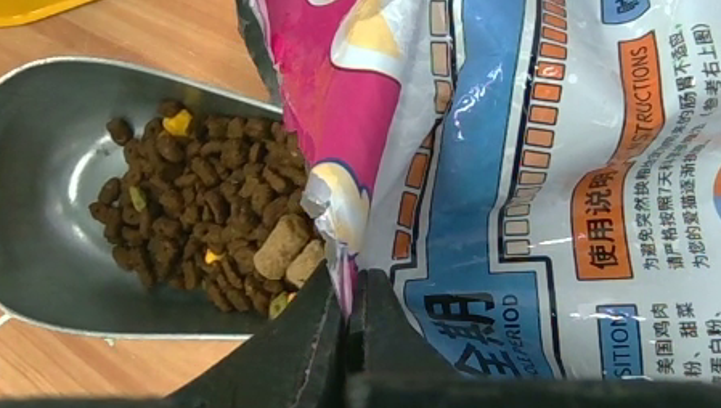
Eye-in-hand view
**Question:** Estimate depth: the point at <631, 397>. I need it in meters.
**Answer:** 0.033 meters or so.

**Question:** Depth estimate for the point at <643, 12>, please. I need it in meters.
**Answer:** Depth: 0.146 meters.

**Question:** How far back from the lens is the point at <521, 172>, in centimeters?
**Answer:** Estimated at 15.1 centimeters.

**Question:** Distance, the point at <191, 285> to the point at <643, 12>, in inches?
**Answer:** Best guess: 5.9 inches.

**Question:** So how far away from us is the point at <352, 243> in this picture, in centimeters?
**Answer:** Maybe 12.7 centimeters.

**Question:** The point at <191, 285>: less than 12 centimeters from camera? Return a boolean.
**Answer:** False

